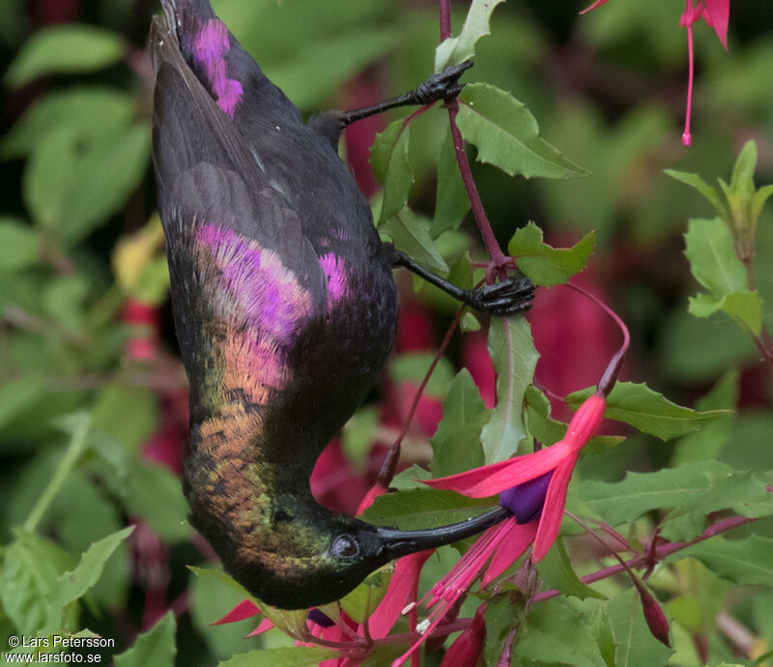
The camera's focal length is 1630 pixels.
**Compute the real length of the pink fuchsia flower at column 526, row 506. [inches]**
about 2 inches

**i need the depth for the pink fuchsia flower at column 526, row 506
[inches]**
about 11 inches

